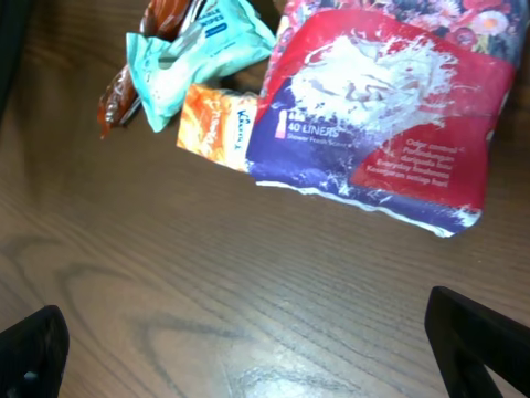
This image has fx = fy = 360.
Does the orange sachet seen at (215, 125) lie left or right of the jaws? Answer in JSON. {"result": "left"}
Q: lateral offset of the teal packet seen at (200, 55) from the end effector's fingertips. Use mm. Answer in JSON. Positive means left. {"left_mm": 27}
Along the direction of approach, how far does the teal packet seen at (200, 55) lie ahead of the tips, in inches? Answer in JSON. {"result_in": 8.4}
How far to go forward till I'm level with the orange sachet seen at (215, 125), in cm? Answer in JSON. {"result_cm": 18.5}
